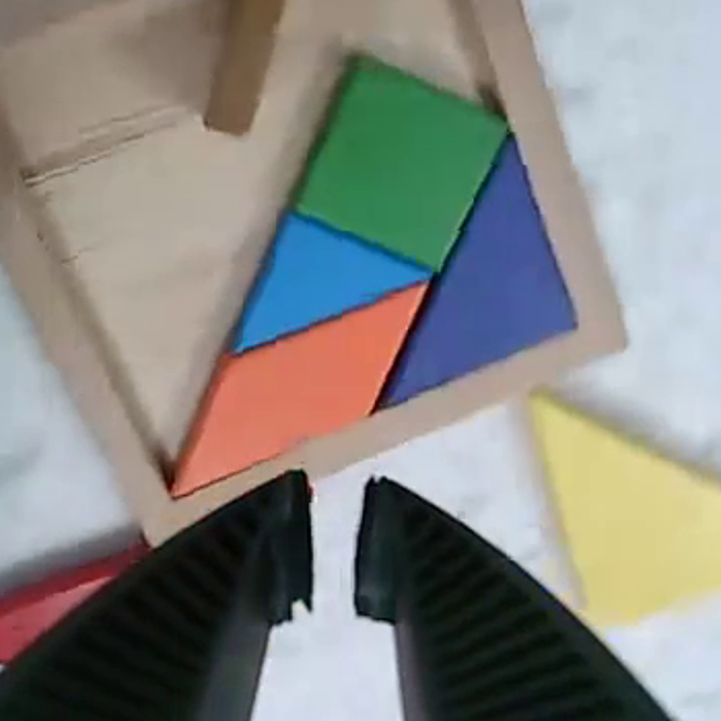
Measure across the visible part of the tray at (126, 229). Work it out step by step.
Physical span ≈ 12.1 cm
Edges: (13, 283), (540, 69)
Span in the image = √((540 − 13)² + (283 − 69)²) = 569 px
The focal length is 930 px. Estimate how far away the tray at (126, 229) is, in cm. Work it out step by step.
Distance = focal length × physical span ÷ span in the image = 930 × 12.1 ÷ 569 = 19.8 cm
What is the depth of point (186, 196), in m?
0.199
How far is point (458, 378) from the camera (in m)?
0.216
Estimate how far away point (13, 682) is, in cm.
9.0
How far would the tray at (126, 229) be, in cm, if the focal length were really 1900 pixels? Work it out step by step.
Distance = focal length × physical span ÷ span in the image = 1900 × 12.1 ÷ 569 = 40.4 cm
